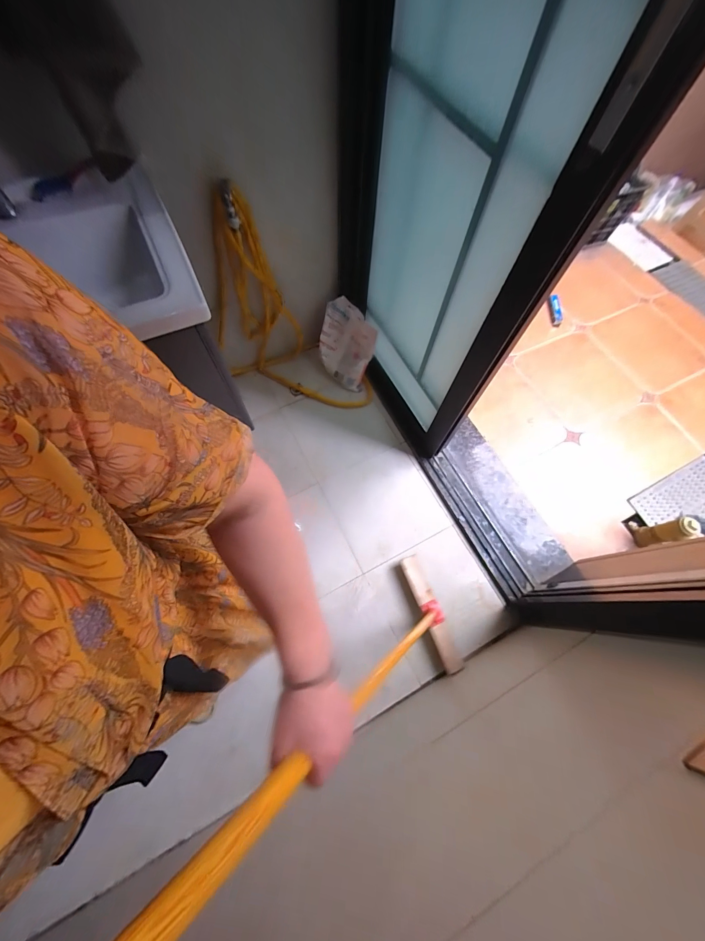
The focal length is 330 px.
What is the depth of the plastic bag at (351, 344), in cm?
141.9
